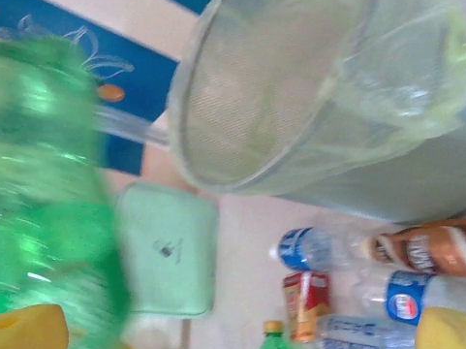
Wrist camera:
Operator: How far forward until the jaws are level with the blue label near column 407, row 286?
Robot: around 0.24 m
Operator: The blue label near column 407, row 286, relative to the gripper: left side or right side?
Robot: right
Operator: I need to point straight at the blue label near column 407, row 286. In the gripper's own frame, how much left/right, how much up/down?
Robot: right: 0.18 m, then down: 0.20 m
